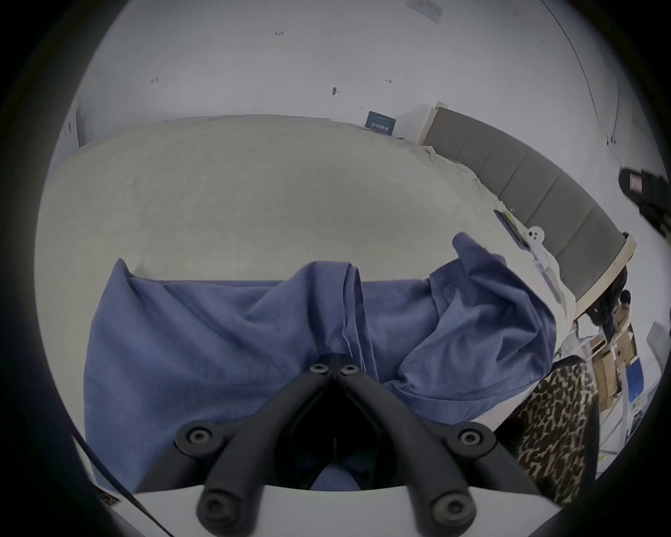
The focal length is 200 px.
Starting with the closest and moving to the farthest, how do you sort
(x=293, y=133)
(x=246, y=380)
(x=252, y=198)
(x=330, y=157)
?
(x=246, y=380), (x=252, y=198), (x=330, y=157), (x=293, y=133)

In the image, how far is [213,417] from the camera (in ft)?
0.27

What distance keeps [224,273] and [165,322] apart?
0.213ft

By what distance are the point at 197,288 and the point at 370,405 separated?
126 millimetres

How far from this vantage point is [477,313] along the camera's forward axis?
134 millimetres

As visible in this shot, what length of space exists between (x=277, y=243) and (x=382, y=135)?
962 mm

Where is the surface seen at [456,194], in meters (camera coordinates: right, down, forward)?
(0.328, -0.204, 0.452)

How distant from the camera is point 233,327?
0.351 ft

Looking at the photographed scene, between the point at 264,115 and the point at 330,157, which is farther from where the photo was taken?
the point at 264,115

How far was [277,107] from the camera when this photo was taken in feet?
2.45

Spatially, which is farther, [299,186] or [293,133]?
[293,133]

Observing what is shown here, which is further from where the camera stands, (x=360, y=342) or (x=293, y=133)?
(x=293, y=133)

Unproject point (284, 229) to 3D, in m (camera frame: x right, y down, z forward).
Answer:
(-0.053, -0.041, 0.198)

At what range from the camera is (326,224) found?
220mm

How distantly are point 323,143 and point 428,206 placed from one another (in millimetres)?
301

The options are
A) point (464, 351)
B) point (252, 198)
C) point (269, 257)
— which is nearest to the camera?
point (464, 351)

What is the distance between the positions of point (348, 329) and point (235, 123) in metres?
0.68

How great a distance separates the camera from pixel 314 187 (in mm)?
267

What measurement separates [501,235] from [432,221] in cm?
28.0

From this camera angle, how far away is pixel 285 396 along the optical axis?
0.07 meters

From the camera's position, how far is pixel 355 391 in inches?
2.83

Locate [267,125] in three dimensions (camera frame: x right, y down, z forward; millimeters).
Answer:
(-212, -447, 487)

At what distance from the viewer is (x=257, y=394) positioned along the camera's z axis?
99mm
